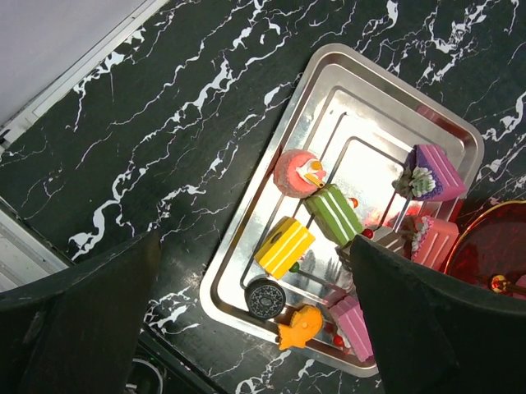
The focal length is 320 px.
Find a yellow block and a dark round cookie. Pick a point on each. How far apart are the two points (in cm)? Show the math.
Yellow block: at (289, 240), depth ≈ 35.1 cm
Dark round cookie: at (265, 299), depth ≈ 36.3 cm
Offset in the image plane ≈ 7.3 cm
Depth offset = 36.3 - 35.1 = 1.2 cm
Distance = sqrt(offset in the image plane^2 + depth offset^2) = sqrt(7.3^2 + 1.2^2) = 7.4 cm
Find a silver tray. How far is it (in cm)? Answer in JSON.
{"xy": [351, 112], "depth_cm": 38.6}
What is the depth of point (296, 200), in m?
0.38
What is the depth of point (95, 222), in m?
0.34
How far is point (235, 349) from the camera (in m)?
0.38
